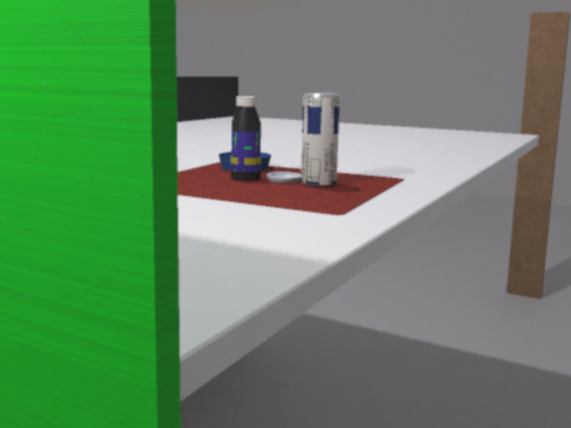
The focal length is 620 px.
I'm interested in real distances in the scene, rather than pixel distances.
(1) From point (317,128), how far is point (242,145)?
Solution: 4.7 in
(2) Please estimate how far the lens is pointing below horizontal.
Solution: 13°
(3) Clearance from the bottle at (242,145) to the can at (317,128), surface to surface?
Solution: 2.7 in
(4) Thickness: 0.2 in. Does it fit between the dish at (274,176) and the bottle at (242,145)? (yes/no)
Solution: Yes
